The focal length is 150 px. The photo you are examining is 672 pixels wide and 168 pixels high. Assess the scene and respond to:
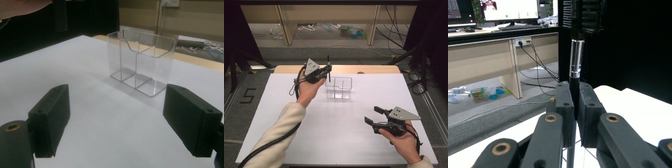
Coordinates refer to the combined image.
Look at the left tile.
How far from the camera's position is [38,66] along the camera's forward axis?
1.419 ft

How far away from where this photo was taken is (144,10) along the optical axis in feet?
5.253

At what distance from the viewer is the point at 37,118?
0.065 metres

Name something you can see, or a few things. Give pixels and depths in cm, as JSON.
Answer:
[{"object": "holder", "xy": [140, 61], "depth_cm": 27.9}]

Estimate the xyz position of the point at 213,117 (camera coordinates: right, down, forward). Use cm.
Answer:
(4.5, 1.5, 7.0)

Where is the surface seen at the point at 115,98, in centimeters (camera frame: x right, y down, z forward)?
(0.6, 2.9, 30.4)

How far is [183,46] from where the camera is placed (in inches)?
81.12

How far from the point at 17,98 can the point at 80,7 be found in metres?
0.682

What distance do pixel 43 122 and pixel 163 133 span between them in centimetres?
20.8

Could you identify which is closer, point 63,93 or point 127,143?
point 63,93

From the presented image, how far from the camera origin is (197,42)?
200.1 cm

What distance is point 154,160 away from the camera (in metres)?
0.201

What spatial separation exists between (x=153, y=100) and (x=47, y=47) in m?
0.439

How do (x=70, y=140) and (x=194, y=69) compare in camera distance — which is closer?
(x=70, y=140)

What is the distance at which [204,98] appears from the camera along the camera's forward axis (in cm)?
29.5

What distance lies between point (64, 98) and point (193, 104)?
0.069 metres

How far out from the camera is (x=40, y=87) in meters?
0.345

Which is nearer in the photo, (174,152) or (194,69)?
(174,152)
